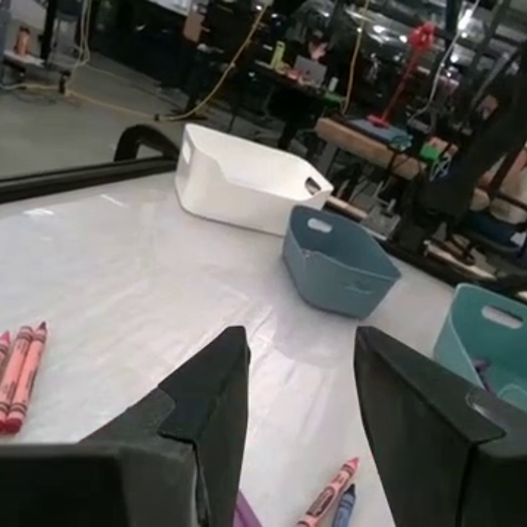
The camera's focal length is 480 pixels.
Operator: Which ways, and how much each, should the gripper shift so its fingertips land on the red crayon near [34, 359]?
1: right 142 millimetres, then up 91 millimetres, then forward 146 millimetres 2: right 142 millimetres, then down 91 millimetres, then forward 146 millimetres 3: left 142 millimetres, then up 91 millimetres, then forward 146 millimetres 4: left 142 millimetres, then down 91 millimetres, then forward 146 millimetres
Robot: 4
